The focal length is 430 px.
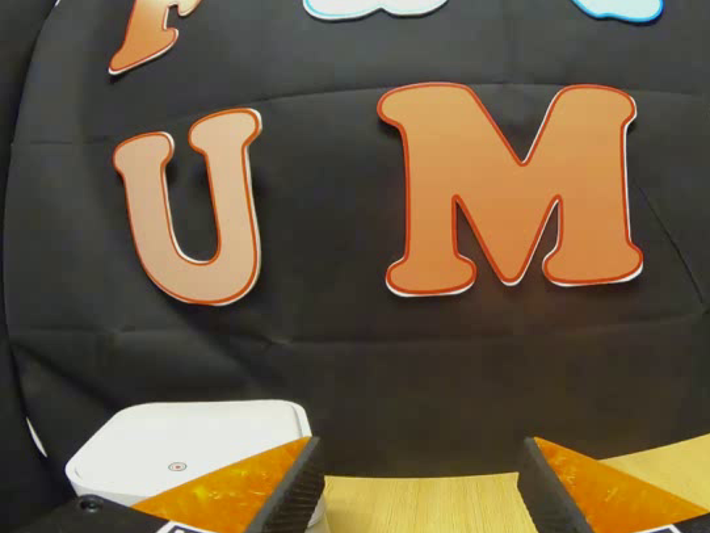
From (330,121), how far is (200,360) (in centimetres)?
33.6

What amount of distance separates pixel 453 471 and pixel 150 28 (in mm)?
759

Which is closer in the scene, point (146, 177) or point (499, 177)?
point (499, 177)

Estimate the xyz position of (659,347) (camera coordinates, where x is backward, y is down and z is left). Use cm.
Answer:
(-37.9, 11.2, -34.1)

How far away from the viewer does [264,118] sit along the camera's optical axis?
406mm

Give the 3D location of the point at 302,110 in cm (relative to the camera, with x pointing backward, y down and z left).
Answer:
(-39.7, -17.7, 5.7)

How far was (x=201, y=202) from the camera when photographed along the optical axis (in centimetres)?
44.3

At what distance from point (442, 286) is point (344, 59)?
283 millimetres

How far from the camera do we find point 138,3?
0.433 meters

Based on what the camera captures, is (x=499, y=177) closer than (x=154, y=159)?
Yes

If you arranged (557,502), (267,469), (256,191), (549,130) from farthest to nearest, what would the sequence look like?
(256,191), (549,130), (267,469), (557,502)

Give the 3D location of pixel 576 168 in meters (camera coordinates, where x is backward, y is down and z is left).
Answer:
(-0.357, -0.107, -0.214)

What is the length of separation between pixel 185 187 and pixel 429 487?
0.498 m

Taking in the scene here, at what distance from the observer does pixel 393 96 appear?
37.5 cm

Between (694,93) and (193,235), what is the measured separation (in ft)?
1.992

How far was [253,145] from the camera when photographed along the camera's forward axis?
1.348ft

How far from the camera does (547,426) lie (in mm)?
414

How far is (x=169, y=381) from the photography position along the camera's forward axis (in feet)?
1.560

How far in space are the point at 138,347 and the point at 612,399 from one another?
0.579m

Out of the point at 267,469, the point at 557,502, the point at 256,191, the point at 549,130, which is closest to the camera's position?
the point at 557,502

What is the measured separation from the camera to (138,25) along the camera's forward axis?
43.9 centimetres

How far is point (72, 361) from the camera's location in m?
0.494
